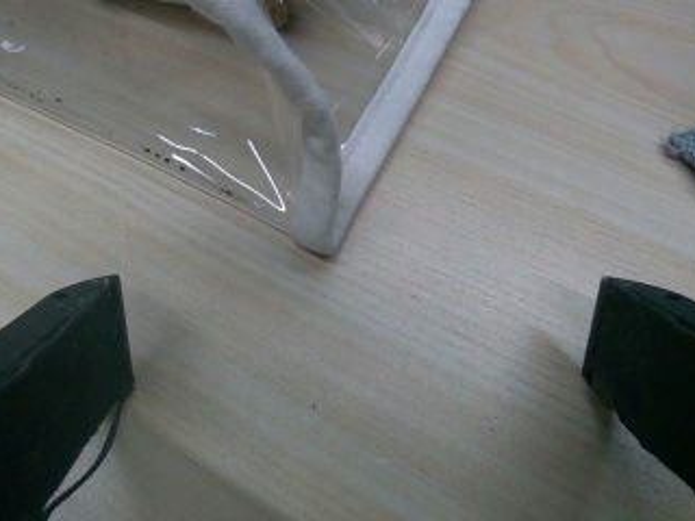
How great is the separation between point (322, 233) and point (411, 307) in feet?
0.085

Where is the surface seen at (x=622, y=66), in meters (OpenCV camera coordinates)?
(0.080, -0.057, 0.144)

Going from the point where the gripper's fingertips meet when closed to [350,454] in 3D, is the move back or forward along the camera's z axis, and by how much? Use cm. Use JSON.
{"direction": "back", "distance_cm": 2.3}

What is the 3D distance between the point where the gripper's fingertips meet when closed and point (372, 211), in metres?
0.019

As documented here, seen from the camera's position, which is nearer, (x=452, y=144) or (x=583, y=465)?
(x=583, y=465)

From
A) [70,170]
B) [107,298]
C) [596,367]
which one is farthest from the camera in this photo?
[70,170]

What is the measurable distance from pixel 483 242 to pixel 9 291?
0.108 metres

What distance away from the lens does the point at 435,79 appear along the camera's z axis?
13.7 centimetres

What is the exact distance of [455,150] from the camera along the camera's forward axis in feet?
0.411

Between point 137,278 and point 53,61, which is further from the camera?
point 53,61

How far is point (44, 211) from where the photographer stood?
10.9 cm

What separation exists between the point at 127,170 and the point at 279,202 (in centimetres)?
4.0

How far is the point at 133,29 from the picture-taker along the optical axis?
140 mm

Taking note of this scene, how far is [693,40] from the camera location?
15.1cm

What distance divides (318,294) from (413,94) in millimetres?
66

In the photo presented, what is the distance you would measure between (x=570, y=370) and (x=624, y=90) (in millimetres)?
87

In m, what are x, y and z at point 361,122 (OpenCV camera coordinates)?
(0.004, -0.037, 0.128)

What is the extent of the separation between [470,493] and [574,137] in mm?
94

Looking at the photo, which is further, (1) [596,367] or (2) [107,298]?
(1) [596,367]

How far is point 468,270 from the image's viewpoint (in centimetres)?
10.9

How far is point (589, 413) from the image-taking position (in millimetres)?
97

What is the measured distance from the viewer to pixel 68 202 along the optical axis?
0.363ft

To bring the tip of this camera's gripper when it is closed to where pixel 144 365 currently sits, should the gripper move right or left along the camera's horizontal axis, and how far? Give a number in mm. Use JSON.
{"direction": "left", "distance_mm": 43}

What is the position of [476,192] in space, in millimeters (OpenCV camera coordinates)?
(32, -17, 120)

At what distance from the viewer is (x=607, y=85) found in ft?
0.458

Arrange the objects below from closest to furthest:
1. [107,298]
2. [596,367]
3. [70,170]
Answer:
1. [107,298]
2. [596,367]
3. [70,170]

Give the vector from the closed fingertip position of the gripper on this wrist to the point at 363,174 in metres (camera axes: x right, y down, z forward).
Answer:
(0.003, -0.028, 0.007)
